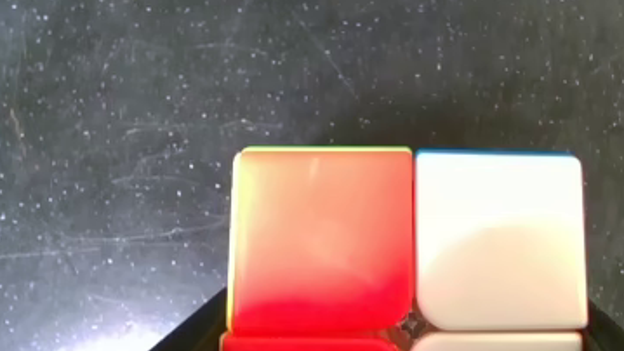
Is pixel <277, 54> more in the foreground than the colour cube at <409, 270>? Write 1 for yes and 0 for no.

0

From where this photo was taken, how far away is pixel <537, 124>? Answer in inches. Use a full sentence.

In this image, the depth of pixel <537, 124> is roughly 5.1 inches.

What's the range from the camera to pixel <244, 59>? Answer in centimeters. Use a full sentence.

The estimated depth of pixel <244, 59> from the camera is 13.6 centimeters.

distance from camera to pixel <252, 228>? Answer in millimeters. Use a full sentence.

Pixel <252, 228> sits 91 millimeters from the camera.

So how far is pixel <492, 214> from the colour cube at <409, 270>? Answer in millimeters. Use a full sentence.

Going straight from pixel <492, 214> to the colour cube at <409, 270> covers 16 millimeters.

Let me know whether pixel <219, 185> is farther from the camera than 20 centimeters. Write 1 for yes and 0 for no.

0

